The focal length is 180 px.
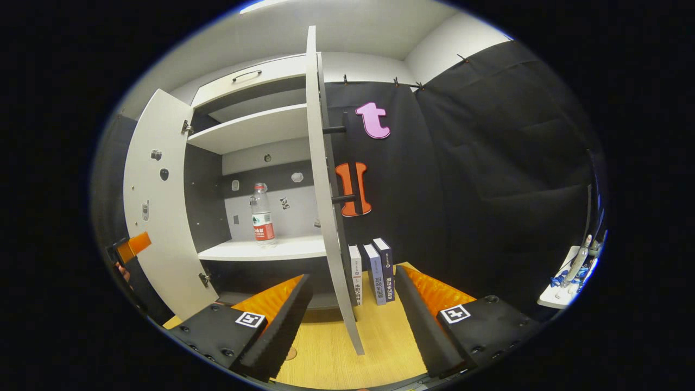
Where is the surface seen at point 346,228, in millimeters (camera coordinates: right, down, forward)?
(-9, 181, 943)

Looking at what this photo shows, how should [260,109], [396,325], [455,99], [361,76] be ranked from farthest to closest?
1. [361,76]
2. [455,99]
3. [260,109]
4. [396,325]

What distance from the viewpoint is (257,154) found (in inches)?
27.74

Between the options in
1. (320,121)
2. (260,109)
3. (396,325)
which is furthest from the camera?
(260,109)

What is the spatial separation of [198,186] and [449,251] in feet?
4.65

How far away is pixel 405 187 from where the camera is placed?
98.4 centimetres

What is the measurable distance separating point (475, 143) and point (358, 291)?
104.9 cm

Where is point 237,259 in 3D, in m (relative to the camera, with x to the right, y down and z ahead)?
(-0.351, 0.214, 0.440)

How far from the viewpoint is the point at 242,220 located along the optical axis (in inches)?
27.79

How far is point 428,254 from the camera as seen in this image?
3.287 ft

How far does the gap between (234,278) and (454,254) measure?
127.4 cm

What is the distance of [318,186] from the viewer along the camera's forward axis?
18.2 centimetres

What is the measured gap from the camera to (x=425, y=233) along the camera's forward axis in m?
1.00

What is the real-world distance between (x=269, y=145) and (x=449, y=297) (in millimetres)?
844

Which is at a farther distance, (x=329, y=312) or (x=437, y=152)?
(x=437, y=152)

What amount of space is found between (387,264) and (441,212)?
0.63 m

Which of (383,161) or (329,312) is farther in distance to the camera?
(383,161)

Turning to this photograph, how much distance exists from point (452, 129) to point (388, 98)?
1.632ft

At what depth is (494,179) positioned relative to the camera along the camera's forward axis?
66.5 cm

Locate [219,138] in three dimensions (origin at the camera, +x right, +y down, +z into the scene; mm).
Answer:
(-478, -260, 475)

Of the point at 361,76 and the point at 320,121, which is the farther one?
the point at 361,76

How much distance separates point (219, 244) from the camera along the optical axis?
1.902ft

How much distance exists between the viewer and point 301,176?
0.74m
